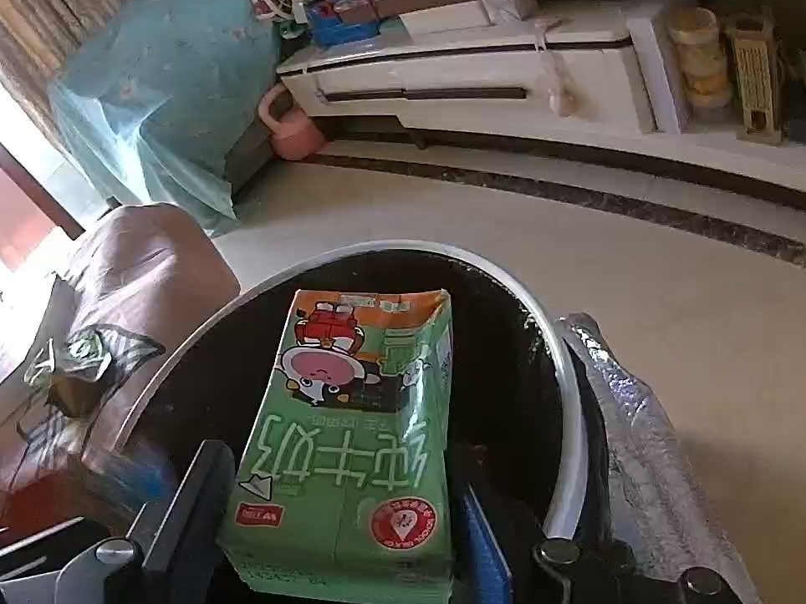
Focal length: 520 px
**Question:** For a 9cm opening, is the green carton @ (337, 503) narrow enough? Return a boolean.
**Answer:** True

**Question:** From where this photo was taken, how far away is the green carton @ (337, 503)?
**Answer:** The green carton @ (337, 503) sits about 0.102m away.

